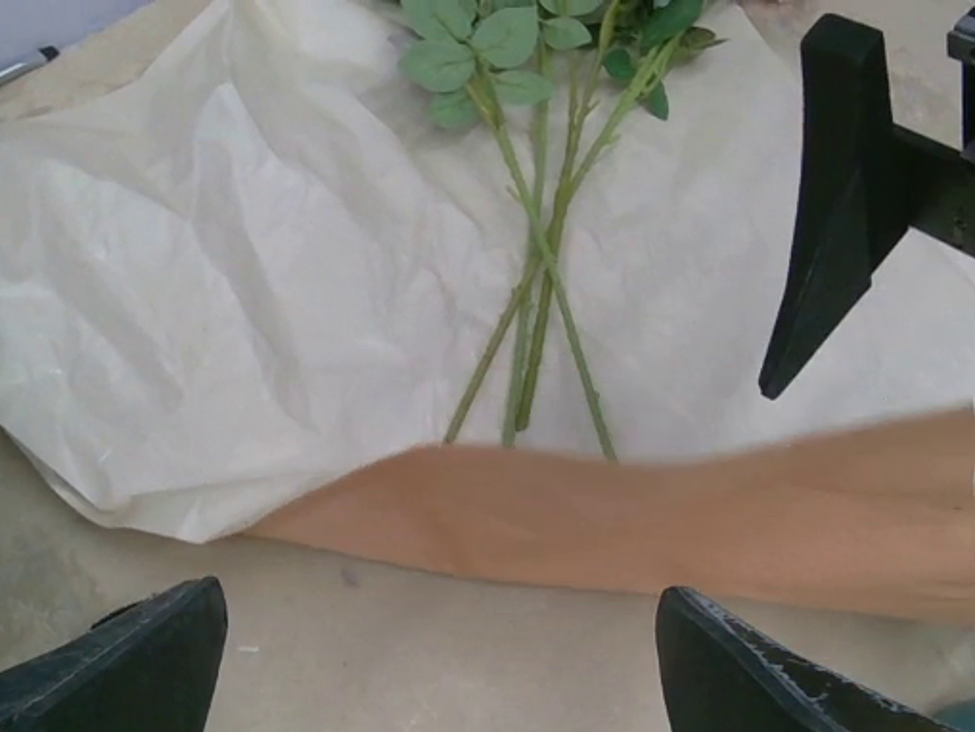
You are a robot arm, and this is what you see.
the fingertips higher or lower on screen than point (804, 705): higher
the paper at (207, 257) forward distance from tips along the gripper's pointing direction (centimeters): 28
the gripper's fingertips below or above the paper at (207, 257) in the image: below
